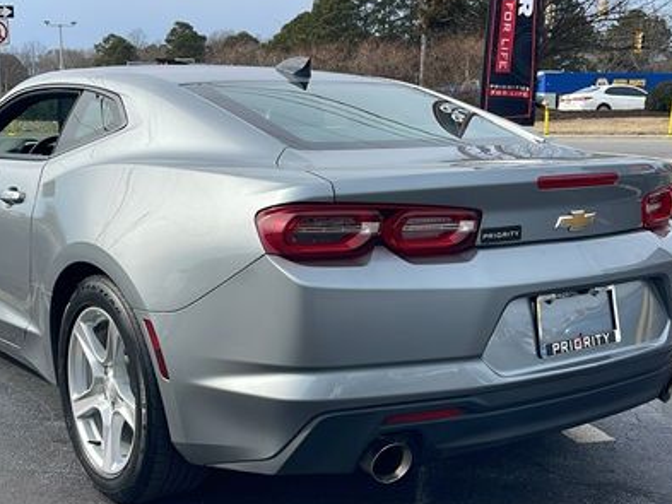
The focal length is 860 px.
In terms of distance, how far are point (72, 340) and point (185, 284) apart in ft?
2.64

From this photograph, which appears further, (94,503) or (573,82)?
(573,82)

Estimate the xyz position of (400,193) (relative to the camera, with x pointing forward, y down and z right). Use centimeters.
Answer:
(246, -16, 18)

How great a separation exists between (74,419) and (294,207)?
140 centimetres

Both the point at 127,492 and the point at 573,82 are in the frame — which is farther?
the point at 573,82

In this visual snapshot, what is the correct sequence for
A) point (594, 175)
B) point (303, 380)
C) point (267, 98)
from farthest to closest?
point (267, 98) > point (594, 175) > point (303, 380)

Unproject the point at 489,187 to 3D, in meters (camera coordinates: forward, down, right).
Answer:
(2.58, -0.19, 0.45)

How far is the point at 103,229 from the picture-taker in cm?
292

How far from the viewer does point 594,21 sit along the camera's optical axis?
37.1m

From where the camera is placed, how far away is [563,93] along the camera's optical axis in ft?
151

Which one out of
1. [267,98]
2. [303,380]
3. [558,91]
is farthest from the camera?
[558,91]

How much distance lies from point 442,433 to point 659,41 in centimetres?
4849

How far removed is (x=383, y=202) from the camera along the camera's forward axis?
2.45m

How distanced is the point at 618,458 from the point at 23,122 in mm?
3103

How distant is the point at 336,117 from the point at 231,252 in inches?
42.9

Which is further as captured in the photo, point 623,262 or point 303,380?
point 623,262

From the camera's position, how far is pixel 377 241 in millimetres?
2454

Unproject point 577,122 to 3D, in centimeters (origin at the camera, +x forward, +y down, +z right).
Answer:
(3332, -492, 912)

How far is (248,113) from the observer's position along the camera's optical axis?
10.3 feet

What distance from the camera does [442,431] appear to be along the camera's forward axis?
2.51 meters

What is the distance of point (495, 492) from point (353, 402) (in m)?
1.13

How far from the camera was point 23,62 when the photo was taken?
178 feet

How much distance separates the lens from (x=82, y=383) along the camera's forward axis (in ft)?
10.3
